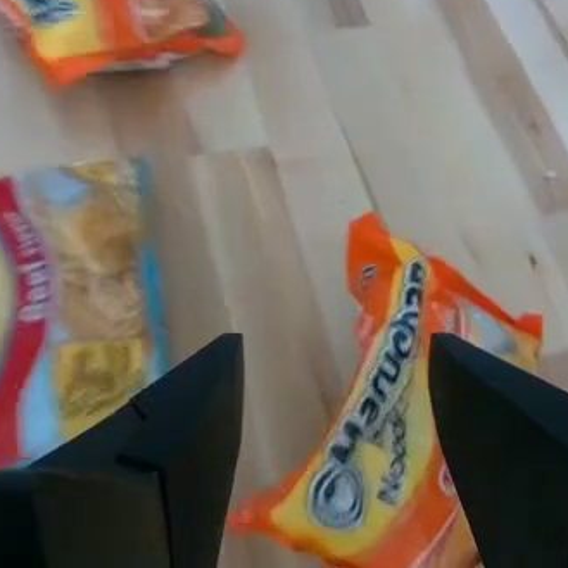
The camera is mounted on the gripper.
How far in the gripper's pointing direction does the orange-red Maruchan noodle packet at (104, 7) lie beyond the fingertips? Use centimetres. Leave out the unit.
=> 21.8
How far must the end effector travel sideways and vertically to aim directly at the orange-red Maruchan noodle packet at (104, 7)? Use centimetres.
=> left: 10.4, up: 8.2
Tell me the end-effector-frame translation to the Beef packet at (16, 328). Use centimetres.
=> left: 11.3, down: 4.1, forward: 9.5
